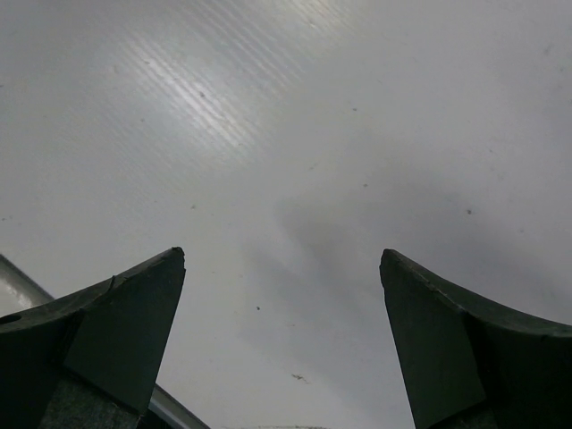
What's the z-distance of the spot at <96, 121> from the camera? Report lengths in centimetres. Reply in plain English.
Its depth is about 21.6 centimetres.
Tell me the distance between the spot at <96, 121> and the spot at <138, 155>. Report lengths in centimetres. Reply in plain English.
Estimated: 3.3 centimetres.
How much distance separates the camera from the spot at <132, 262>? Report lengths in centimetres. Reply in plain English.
Its depth is about 24.0 centimetres.
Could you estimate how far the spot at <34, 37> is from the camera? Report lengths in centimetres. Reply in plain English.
20.7 centimetres, roughly.
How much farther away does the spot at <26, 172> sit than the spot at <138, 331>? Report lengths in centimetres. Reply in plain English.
Close to 12.8 centimetres.
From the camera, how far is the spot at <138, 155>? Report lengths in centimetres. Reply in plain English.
Around 21.7 centimetres.
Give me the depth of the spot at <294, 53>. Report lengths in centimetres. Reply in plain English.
The depth is 18.5 centimetres.
